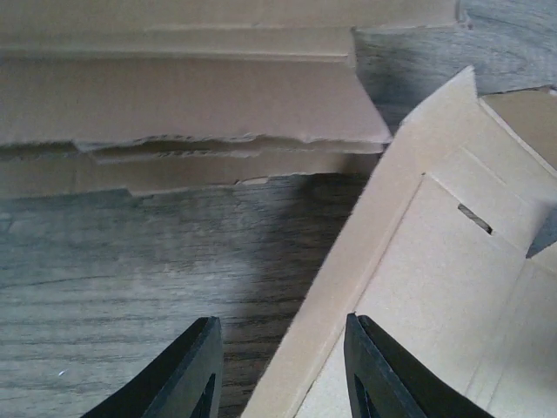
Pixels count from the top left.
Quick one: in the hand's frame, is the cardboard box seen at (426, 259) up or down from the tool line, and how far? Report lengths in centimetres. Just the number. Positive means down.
3.4
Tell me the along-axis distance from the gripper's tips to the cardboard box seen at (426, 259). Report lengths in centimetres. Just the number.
9.2
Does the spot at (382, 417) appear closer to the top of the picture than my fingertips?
no
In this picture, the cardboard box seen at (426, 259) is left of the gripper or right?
right
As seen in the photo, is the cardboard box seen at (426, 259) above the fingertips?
yes
